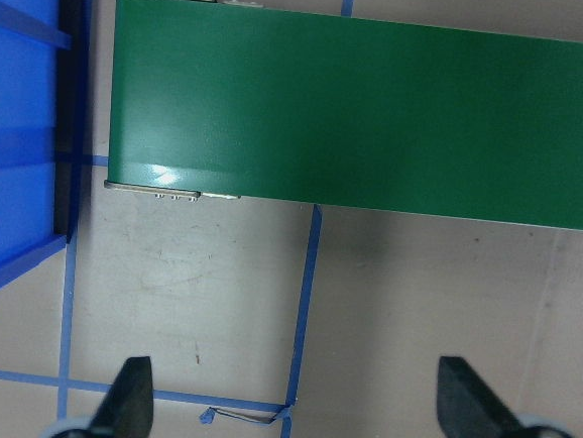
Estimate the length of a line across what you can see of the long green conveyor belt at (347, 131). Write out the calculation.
Physical size ≈ 14.8 cm
Edges: (340, 204), (359, 19)
Apparent size = √((359 − 340)² + (204 − 19)²) = 186 px
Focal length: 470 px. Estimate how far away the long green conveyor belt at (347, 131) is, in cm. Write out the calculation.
Depth = focal length × physical size / apparent size = 470 × 14.8 / 186 = 37.4 cm
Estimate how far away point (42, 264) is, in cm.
47.2
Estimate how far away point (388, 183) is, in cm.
38.7
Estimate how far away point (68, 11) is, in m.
0.435
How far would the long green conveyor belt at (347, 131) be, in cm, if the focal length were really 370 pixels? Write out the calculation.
Depth = focal length × physical size / apparent size = 370 × 14.8 / 186 = 29.4 cm
